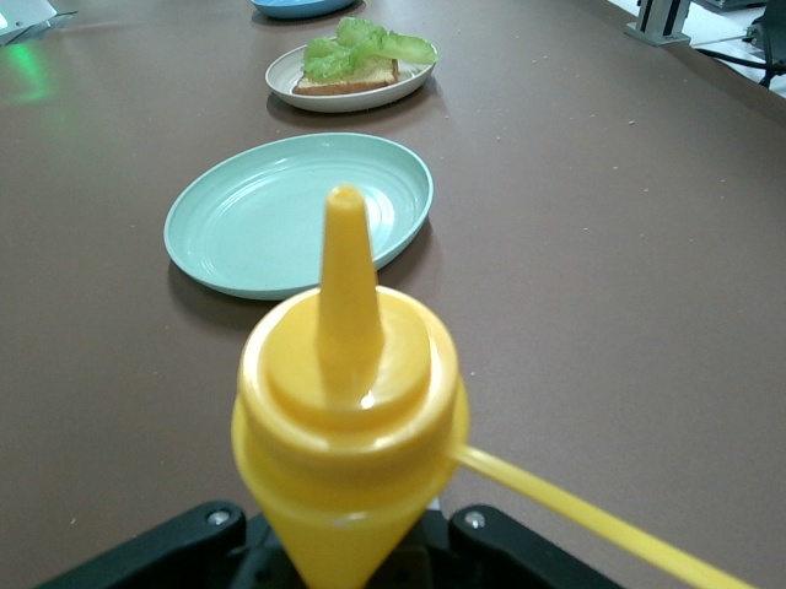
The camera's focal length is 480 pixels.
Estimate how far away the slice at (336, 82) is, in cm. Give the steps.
Physical span: about 11.6 cm
Opposite edges: (296, 94), (396, 66)
Span in the image = sqrt((396 - 296)^2 + (94 - 66)^2) = 104 px
Depth = focal length * physical span / span in the image = 480 * 11.6 / 104 = 53.5 cm
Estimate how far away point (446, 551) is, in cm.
10.7
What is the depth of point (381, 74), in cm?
51.8
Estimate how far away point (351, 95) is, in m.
0.473
